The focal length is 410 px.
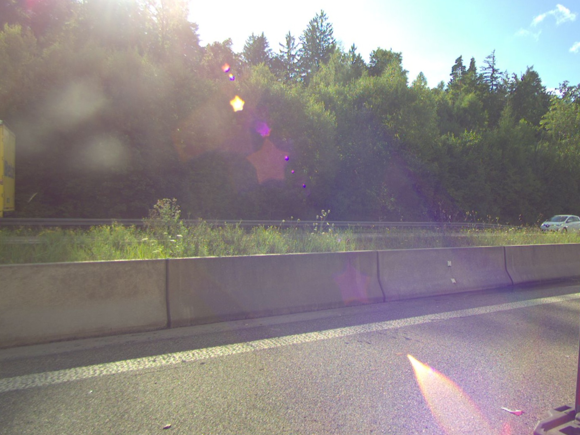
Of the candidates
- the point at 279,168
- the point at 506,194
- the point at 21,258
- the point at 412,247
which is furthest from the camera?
the point at 506,194

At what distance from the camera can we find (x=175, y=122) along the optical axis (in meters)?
26.7

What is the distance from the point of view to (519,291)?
7451 millimetres

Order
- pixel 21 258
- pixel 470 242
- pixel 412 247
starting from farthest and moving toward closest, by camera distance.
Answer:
pixel 470 242 > pixel 412 247 > pixel 21 258

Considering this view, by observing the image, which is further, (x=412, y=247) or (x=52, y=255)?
(x=412, y=247)

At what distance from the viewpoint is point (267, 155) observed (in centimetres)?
2825

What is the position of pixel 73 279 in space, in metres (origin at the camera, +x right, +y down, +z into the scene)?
(-2.55, 0.71, 5.05)

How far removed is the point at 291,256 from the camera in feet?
20.7

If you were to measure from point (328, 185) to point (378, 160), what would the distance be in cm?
468

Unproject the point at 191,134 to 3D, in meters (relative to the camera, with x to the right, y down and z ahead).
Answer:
(-6.20, -5.08, 26.35)

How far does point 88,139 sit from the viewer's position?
24.3 m

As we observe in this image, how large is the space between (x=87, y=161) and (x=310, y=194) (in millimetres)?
15682

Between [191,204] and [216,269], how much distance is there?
22376 mm

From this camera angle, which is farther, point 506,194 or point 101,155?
point 506,194

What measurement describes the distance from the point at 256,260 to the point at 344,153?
2749cm

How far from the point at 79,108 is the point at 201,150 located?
7.85 m

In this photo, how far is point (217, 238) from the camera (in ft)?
20.7

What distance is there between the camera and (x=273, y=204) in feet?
98.2

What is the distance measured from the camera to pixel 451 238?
8845mm

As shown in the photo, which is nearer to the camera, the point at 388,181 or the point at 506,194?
the point at 388,181

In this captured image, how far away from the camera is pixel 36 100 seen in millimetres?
22594

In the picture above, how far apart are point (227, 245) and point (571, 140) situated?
52.8m

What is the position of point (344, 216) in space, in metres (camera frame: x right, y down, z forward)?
(4.47, -0.07, 32.63)
